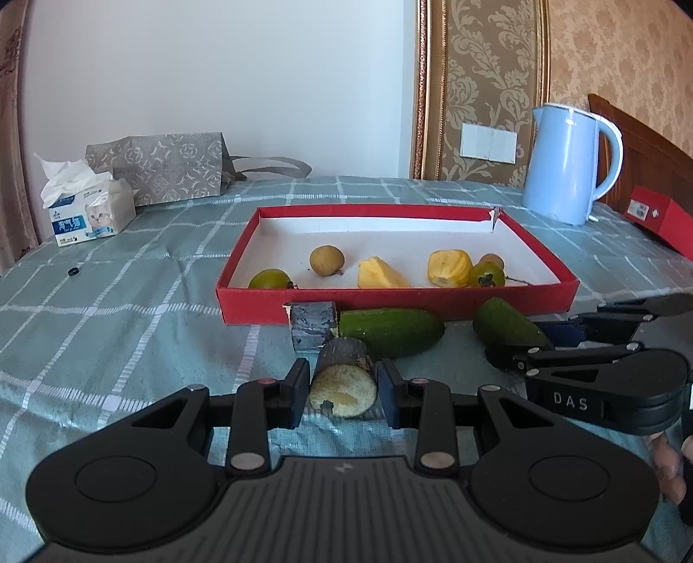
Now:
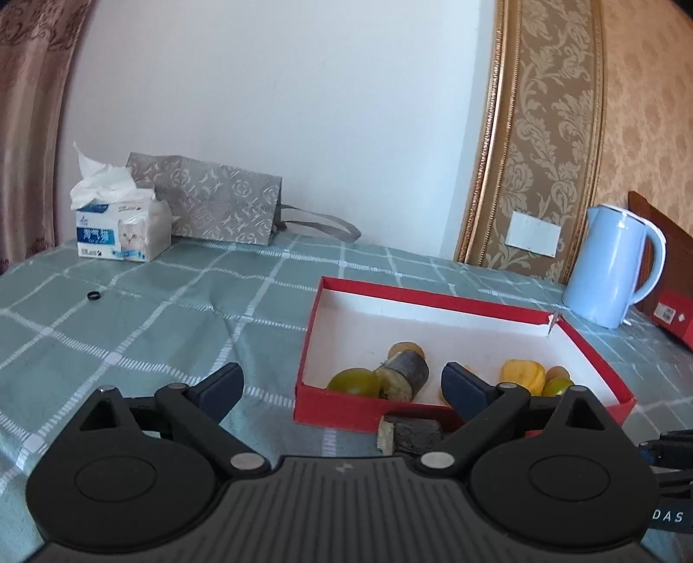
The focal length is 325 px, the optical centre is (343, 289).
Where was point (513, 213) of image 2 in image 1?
[463, 125]
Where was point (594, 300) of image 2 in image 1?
[554, 198]
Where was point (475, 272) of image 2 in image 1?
[429, 185]
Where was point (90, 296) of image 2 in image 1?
[70, 272]
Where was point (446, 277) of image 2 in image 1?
[394, 192]
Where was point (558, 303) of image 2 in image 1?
[516, 204]
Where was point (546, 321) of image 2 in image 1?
[488, 217]
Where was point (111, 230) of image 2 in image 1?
[81, 216]
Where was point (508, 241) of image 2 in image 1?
[462, 152]
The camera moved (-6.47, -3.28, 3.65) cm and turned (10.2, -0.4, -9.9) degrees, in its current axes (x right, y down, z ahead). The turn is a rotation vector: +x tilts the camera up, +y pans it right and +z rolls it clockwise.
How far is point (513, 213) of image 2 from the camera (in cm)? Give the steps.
Match in image 1: (463, 125)
Lens distortion: too large to triangulate
Estimated depth ≈ 72.1 cm
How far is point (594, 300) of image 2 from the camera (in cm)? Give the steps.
Match in image 1: (554, 198)
Lens distortion: too large to triangulate
Estimated depth ≈ 48.9 cm
